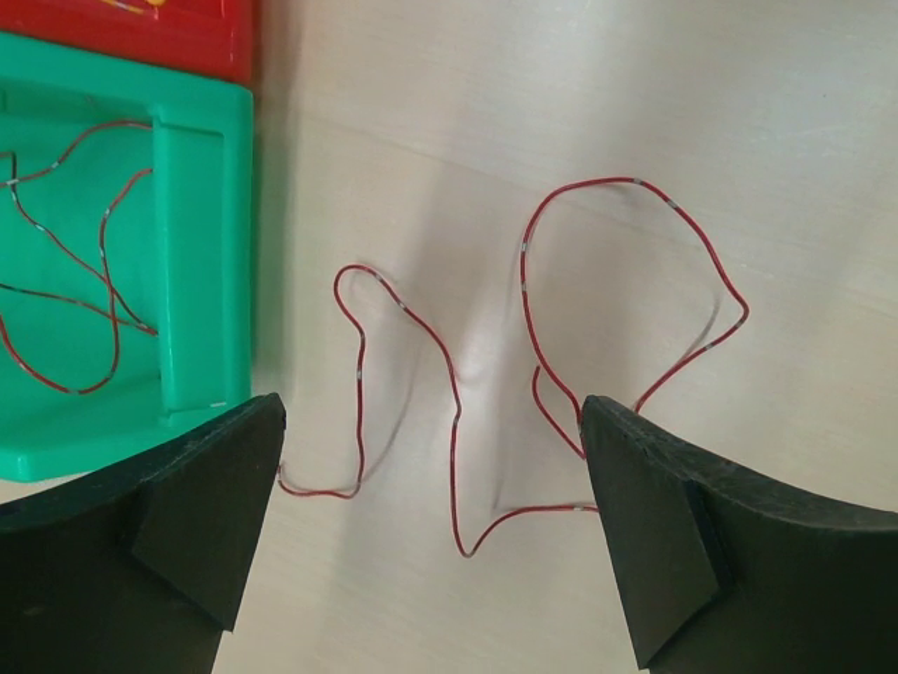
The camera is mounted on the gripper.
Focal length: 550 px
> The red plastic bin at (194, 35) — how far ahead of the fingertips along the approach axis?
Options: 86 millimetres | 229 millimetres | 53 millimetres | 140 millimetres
86 millimetres
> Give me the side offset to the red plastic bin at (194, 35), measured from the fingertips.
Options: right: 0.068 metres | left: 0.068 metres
left: 0.068 metres
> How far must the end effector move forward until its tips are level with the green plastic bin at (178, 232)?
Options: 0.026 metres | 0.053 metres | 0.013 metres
0.053 metres
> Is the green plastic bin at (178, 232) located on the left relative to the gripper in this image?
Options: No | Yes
Yes
